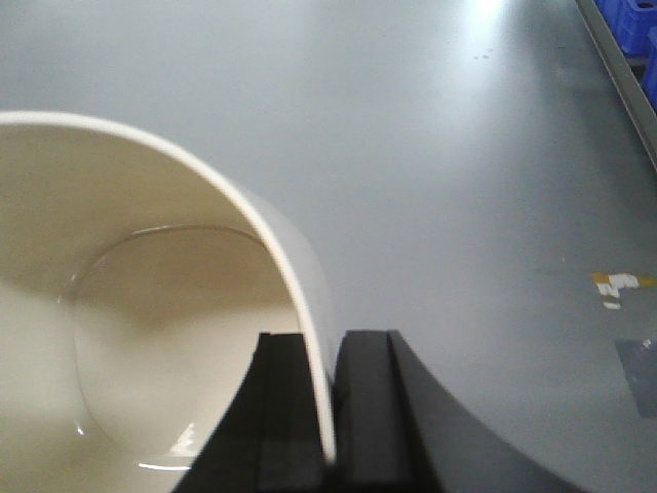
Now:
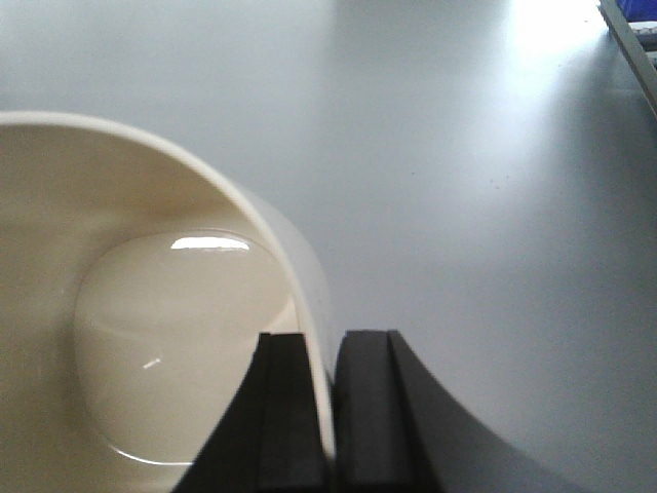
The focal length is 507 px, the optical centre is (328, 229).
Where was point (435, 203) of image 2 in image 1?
[427, 181]
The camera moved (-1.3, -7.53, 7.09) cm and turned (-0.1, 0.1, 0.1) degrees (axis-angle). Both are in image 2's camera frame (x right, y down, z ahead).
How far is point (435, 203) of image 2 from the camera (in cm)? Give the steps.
In image 1: (427, 181)
Lens distortion: small
Without the rotation = (427, 181) rotated by (0.1, -0.1, -0.1) degrees = (426, 180)
Shift in y = 180 − 203 = -23 px
Pixels from centre = 180 − 229 = -49 px
Depth = (focal length × move down − pixels from centre × move ahead) / shift = (507 × (-7.53) − (-49) × 7.09) / (-23) = (-3817.71 − (-347.41)) / (-23) = -3470.3 / (-23) = 150.9 cm
